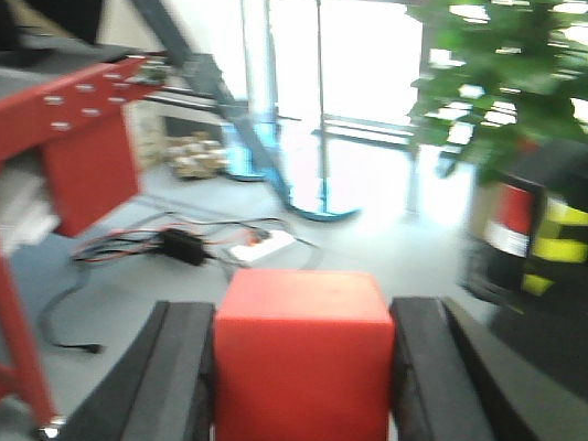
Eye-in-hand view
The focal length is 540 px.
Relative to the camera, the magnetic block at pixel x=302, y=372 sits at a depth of 95 mm.
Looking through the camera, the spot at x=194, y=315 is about 101 mm away.
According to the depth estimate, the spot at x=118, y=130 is 1240 mm from the camera.
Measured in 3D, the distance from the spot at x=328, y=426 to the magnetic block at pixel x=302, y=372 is 10 mm.
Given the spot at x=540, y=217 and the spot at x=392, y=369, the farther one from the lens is the spot at x=540, y=217.
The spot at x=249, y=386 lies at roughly 99 mm from the camera.
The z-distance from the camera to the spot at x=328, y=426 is 95 mm.
